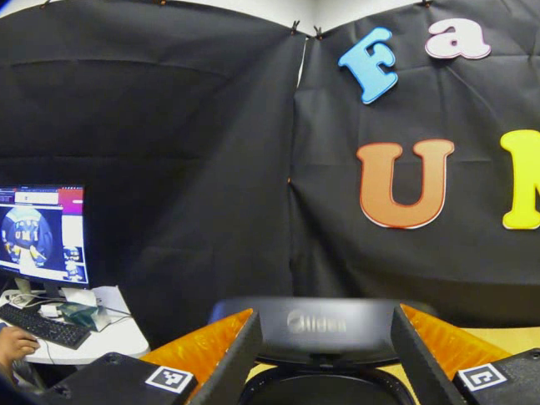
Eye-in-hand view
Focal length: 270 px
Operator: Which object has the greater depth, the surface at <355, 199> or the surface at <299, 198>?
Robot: The surface at <299, 198>, I'd say.
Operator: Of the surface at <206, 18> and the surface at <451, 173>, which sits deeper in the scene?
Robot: The surface at <206, 18>.
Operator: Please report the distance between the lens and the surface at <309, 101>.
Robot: That's 37.6 inches.
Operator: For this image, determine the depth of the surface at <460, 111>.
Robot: About 21.8 inches from the camera.
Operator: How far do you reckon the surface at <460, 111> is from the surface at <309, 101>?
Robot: It comes to 22.4 inches.
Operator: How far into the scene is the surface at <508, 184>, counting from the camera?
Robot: 17.7 inches from the camera.
